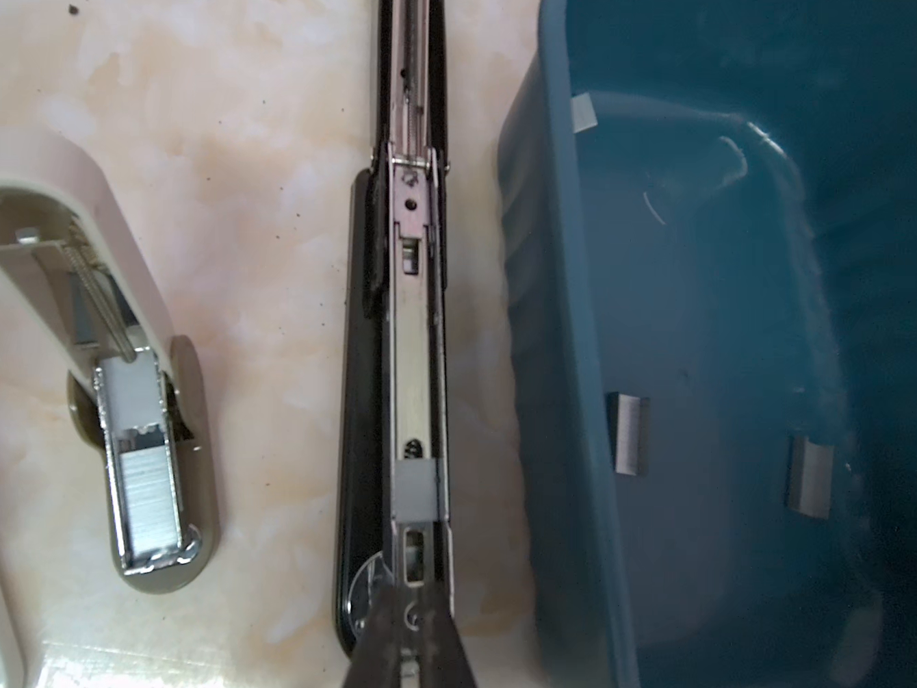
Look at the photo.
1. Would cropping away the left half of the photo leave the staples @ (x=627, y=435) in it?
yes
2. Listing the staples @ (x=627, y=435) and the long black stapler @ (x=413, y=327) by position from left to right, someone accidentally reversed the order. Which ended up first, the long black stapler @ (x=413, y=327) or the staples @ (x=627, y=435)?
the staples
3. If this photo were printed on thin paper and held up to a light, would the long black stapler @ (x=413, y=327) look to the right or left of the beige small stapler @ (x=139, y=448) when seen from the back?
left
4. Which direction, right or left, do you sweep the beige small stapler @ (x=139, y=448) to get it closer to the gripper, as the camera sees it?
right
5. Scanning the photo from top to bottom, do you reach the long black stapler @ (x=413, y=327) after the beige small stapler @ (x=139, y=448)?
no
